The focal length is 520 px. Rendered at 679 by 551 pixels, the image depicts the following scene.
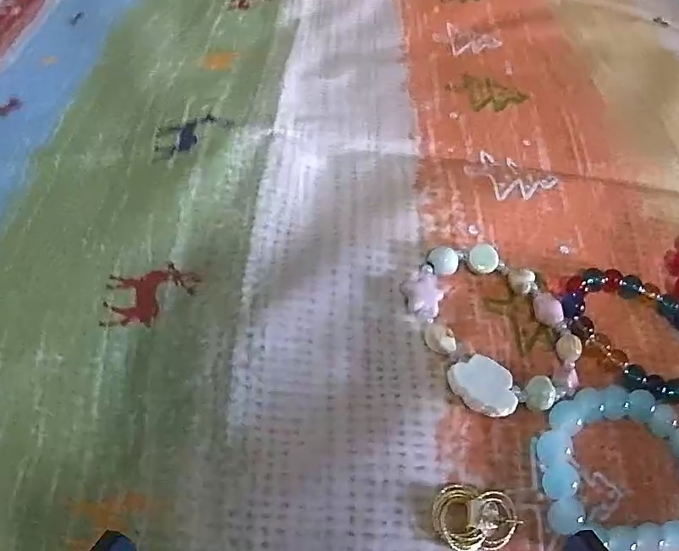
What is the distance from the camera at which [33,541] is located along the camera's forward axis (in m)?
0.125

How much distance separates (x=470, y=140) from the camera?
23.4 cm

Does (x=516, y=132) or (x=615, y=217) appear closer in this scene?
(x=615, y=217)

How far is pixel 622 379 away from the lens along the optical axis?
0.537 feet

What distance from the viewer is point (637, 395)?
0.520 ft

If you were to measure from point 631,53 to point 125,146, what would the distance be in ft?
1.076

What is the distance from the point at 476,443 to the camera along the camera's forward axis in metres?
0.148

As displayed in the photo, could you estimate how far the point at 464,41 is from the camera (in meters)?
0.292

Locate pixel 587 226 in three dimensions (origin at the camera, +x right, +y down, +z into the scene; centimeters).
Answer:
(10.5, -2.5, 20.6)

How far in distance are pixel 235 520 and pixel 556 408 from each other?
0.106m

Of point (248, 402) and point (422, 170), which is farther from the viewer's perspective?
point (422, 170)

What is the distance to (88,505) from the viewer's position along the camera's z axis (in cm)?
13.3

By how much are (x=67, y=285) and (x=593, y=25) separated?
37.7 centimetres

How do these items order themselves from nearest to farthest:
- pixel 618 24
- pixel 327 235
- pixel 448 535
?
pixel 448 535 < pixel 327 235 < pixel 618 24

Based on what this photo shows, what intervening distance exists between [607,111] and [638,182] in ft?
0.191

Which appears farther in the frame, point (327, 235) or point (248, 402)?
point (327, 235)

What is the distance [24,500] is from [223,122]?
179mm

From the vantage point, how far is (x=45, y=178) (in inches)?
8.58

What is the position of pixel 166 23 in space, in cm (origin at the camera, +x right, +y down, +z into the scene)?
(-11.2, -17.3, 30.5)

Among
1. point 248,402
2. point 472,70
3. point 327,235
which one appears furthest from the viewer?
point 472,70

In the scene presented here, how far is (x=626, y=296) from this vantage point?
18.6 centimetres

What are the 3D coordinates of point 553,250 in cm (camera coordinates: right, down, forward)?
(8.5, -1.3, 19.7)

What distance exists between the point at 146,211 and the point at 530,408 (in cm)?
16.2
